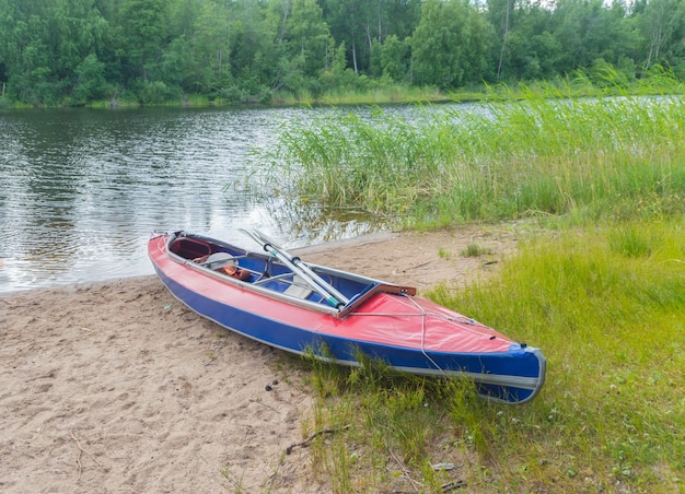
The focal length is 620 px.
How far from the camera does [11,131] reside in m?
27.0

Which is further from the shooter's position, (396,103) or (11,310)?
(396,103)

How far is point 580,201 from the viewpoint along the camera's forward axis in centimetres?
870

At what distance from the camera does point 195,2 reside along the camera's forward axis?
191 ft

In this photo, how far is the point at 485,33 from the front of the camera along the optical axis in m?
65.1

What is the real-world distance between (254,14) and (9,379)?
206 ft

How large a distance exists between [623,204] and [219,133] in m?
21.6

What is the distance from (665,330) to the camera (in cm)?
447

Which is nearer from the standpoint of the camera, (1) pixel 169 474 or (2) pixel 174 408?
(1) pixel 169 474

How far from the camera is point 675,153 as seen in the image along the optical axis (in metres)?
9.12

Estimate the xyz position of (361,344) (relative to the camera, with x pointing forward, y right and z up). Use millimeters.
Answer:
(4391, 136, -697)

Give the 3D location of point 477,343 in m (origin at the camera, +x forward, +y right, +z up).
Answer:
(3.92, 0.86, -0.61)

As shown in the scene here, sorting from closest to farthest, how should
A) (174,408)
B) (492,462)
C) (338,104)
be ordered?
(492,462)
(174,408)
(338,104)

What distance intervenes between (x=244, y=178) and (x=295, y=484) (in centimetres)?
1277

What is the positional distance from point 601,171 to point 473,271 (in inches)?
126

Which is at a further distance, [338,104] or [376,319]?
[338,104]

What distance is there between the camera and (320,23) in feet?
211

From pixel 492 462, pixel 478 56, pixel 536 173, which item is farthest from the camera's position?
pixel 478 56

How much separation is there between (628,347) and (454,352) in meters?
1.36

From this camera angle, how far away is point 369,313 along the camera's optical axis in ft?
15.4

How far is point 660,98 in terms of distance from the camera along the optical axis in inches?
402

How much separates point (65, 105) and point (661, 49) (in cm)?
5395

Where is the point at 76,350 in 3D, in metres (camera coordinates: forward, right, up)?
(5.48, -2.37, -0.92)
